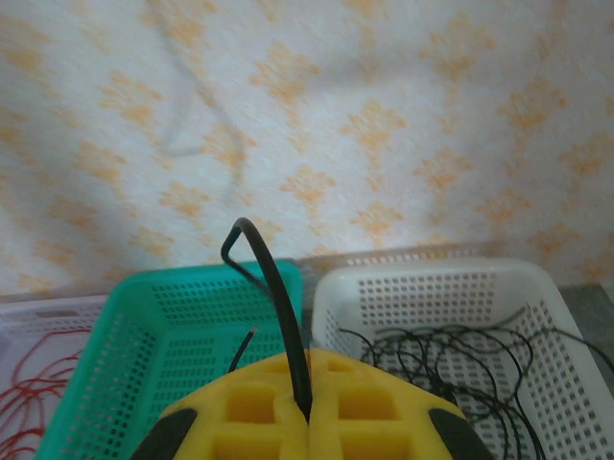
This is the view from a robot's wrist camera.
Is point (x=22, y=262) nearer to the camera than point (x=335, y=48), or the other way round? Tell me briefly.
Of the two, point (x=335, y=48) and point (x=22, y=262), the one nearest the camera is point (x=335, y=48).
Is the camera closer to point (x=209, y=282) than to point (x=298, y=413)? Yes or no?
No.
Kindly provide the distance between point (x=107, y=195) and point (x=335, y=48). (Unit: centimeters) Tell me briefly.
The direct distance between point (x=107, y=195) and point (x=335, y=48) works out to 29.9 centimetres.
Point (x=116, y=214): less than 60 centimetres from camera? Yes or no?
Yes.
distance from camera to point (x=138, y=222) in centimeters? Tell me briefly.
Point (x=138, y=222) lies at roughly 45.4 centimetres from the camera.
